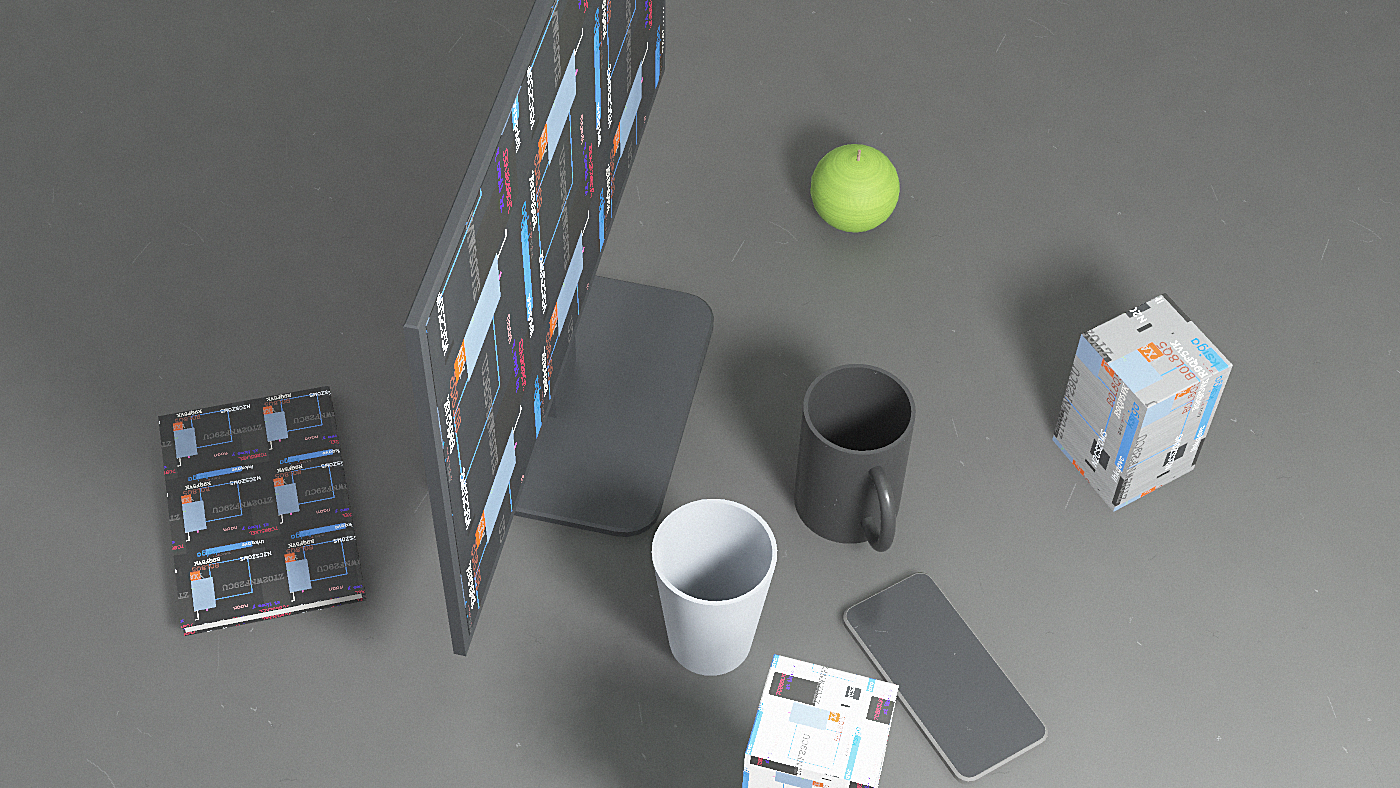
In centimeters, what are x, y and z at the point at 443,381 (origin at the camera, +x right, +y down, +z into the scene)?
(-13.5, -0.7, 108.0)

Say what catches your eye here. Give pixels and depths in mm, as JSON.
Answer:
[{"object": "cup", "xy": [713, 569], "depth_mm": 1361}, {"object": "phone", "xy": [945, 678], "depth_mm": 1354}]

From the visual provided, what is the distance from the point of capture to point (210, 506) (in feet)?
4.659

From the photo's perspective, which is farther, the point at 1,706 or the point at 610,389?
the point at 610,389

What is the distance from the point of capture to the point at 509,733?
133.3 centimetres

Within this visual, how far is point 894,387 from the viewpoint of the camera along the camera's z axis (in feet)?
4.529

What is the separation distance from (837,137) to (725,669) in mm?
501

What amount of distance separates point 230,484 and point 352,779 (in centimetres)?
24.3

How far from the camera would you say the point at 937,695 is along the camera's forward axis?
1347 mm

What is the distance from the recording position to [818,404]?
4.585 feet

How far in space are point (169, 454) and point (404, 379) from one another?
0.577ft

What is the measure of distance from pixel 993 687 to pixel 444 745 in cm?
36.2

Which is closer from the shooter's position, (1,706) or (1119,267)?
(1,706)

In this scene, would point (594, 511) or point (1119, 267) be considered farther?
point (1119, 267)

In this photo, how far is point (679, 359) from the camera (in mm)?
1506

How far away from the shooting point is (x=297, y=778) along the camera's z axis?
131.1 centimetres

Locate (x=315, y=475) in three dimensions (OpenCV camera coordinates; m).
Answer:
(-0.270, 0.057, 1.437)

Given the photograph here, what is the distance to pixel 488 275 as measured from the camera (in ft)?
3.723
